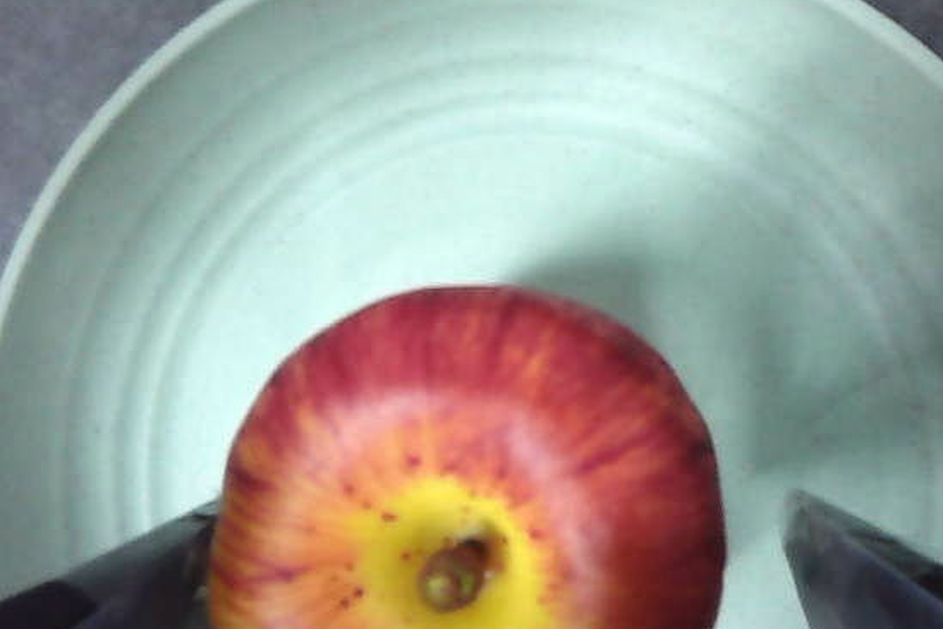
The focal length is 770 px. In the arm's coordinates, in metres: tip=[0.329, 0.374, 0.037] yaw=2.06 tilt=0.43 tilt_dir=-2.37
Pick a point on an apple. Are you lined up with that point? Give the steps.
Apple: at (468, 535)
Going straight down, the gripper lands at: (521, 511)
Offset right in the picture ≈ -0.001 m
Offset up in the picture ≈ 0.004 m
Picture right, in the arm's axes = (cos(yaw), sin(yaw)) = (cos(2.06), sin(2.06)) = (-0.470, 0.883)
Picture up, in the arm's axes = (-sin(yaw), cos(yaw)) = (-0.883, -0.470)
Move = offset right × picture right + offset up × picture up = -0.001 × (-0.470, 0.883) + 0.004 × (-0.883, -0.470) = (-0.003, -0.003) m
New position = tip + move = (0.329, 0.374) + (-0.003, -0.003) = (0.326, 0.371) m
Length of the move = √((-0.003)² + (-0.003)²) = 0.004 m
Lined up (within 0.02 m)? 0.004 < 0.02, so yes
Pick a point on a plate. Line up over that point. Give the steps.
Plate: at (698, 145)
Going straight down, the gripper lands at: (521, 511)
Offset right in the picture ≈ 0.030 m
Offset up in the picture ≈ 0.065 m
Picture right, in the arm's axes = (cos(yaw), sin(yaw)) = (cos(2.06), sin(2.06)) = (-0.470, 0.883)
Picture up, in the arm's axes = (-sin(yaw), cos(yaw)) = (-0.883, -0.470)
Move = offset right × picture right + offset up × picture up = 0.030 × (-0.470, 0.883) + 0.065 × (-0.883, -0.470) = (-0.071, -0.004) m
New position = tip + move = (0.329, 0.374) + (-0.071, -0.004) = (0.258, 0.370) m
Length of the move = √((-0.071)² + (-0.004)²) = 0.071 m
Lined up before the move (within 0.02 m)? 0.071 ≥ 0.02, so no
